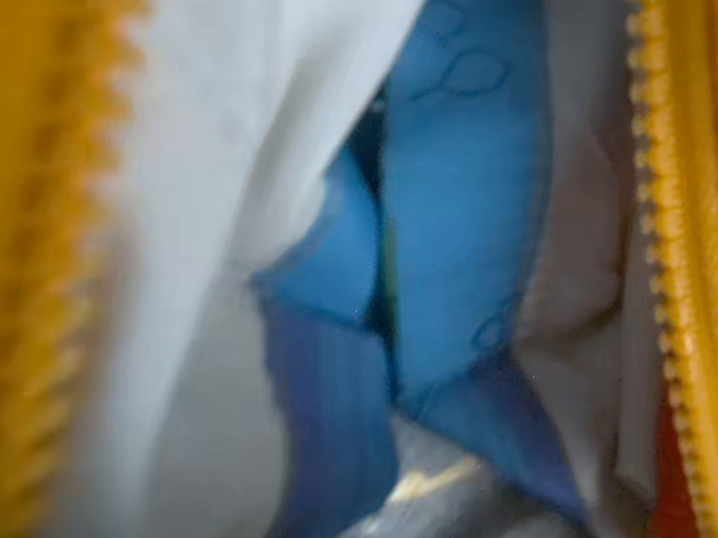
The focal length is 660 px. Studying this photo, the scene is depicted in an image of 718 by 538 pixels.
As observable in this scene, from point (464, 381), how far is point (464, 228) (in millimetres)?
23

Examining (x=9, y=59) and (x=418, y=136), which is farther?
(x=418, y=136)

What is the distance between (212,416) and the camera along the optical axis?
2.70 inches

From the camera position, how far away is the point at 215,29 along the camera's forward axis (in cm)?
5.8

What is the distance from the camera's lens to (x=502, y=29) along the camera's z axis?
86 millimetres

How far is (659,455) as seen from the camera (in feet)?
0.312

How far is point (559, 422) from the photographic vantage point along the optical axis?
10.5 centimetres

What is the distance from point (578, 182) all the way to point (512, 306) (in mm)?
20

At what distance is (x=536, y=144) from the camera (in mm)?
90

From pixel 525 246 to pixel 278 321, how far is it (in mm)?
35

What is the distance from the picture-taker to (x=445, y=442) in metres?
0.106

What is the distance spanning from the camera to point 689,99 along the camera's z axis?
0.205 ft

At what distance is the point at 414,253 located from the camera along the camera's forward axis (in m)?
0.092

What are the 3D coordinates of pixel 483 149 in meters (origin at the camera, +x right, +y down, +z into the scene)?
(0.017, -0.016, 0.089)

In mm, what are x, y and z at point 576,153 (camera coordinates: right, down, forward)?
(31, -16, 90)

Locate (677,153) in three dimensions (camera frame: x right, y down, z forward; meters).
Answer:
(0.034, -0.012, 0.065)

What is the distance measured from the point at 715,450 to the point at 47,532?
0.067 meters

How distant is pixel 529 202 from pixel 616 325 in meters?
0.026

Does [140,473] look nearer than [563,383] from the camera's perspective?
Yes

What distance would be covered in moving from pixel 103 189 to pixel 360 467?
0.044 meters

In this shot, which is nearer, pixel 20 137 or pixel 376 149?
pixel 20 137
